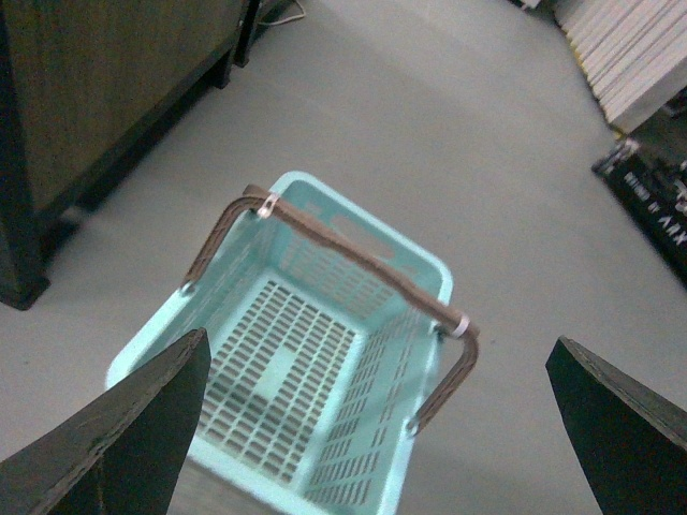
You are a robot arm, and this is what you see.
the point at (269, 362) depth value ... 63.0 centimeters.
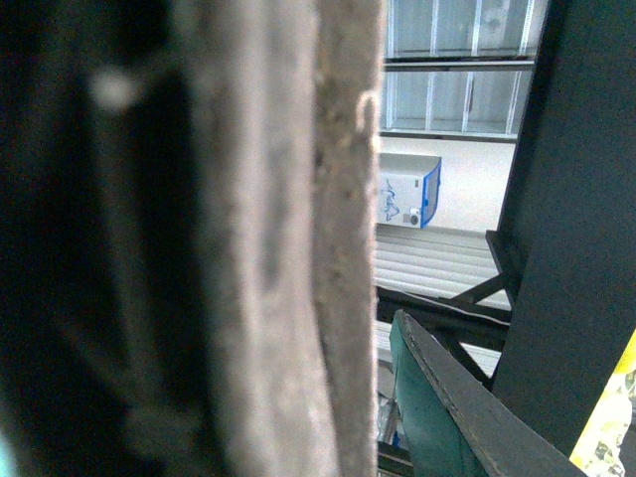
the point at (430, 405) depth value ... 7.5 centimeters.
